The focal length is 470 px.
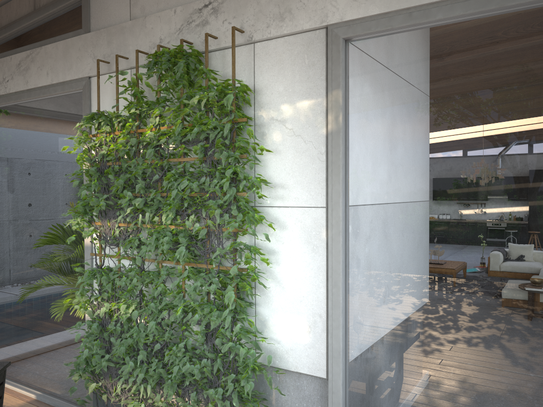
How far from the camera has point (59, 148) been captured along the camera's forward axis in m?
3.85

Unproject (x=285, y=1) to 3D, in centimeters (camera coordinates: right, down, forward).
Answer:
(8, -112, 262)

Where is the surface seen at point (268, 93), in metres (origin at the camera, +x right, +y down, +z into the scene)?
(-0.02, -0.64, 2.73)

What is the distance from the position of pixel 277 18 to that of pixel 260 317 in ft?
5.67

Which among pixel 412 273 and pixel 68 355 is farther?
pixel 68 355

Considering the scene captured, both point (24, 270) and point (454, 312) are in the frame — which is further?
point (24, 270)

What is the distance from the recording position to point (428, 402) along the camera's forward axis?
2.30m

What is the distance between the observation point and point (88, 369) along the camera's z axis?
11.1ft

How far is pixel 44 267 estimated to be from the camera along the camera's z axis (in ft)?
13.1

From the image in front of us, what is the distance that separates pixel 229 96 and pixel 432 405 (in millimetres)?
1897

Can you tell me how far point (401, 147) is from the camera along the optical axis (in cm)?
235

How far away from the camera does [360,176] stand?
2464 millimetres

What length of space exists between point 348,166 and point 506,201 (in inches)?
30.6

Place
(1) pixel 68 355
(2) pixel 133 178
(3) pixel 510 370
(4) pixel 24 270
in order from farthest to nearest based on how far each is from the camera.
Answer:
(4) pixel 24 270 → (1) pixel 68 355 → (2) pixel 133 178 → (3) pixel 510 370

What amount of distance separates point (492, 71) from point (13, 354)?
445 cm

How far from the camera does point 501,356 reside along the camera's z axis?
2.12m

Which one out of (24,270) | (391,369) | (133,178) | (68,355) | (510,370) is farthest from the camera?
(24,270)

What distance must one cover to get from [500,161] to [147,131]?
2.09 m

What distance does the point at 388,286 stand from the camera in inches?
94.3

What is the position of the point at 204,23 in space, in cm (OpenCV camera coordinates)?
(-42, -112, 293)

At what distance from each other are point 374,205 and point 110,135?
1888 millimetres

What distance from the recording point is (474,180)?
7.11ft
